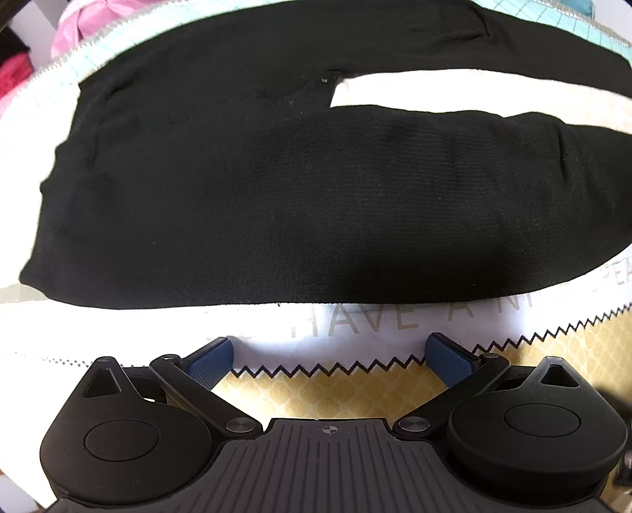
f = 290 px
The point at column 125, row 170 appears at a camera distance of 18 cm.
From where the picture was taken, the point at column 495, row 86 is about 19 cm away.
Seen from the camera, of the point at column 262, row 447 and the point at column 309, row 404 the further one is the point at column 309, row 404.
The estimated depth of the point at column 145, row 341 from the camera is 15 cm.
